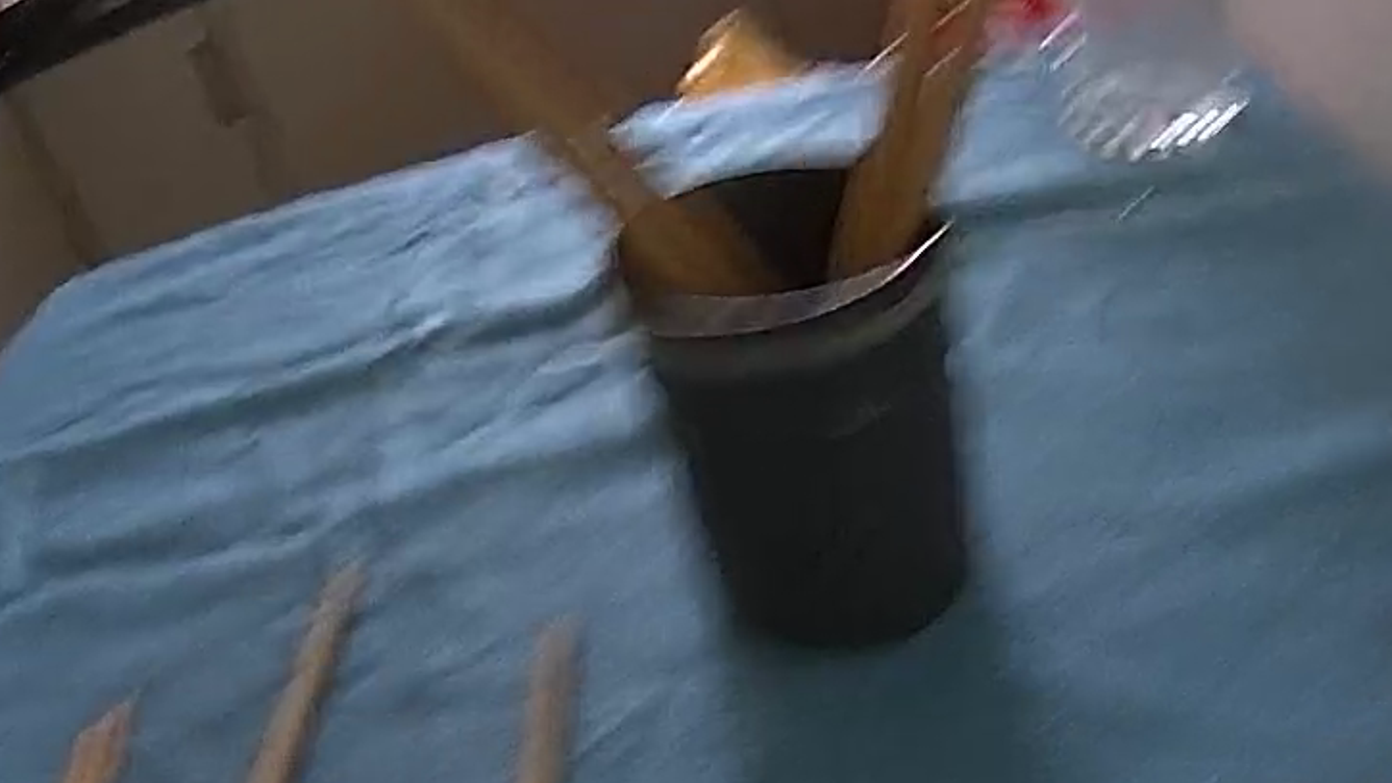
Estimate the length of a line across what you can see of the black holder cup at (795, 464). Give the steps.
Real size ~ 11.7 cm
Edge pixels: (774, 170), (809, 644)
Size in the image = sqrt((809 - 774)**2 + (644 - 170)**2) = 475 px
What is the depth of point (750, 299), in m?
0.282
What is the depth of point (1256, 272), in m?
0.378
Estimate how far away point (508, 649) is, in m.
0.318
